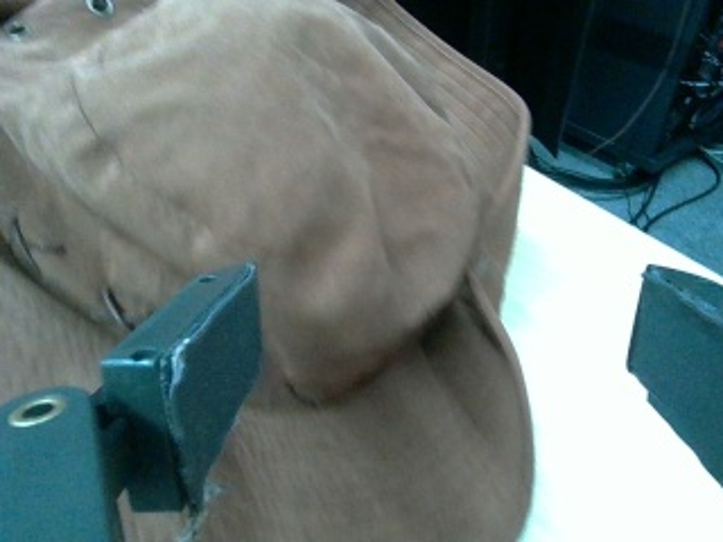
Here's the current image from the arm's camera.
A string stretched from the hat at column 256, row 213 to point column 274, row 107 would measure 0.057 m.
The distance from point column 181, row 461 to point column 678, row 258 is 0.470 m.
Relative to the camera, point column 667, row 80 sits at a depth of 1.279 m.
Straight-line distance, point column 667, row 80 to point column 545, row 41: 0.353 m.
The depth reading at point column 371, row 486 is 0.292 m.
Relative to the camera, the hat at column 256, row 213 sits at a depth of 0.257 m.
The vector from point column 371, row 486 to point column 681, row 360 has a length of 0.246 m.
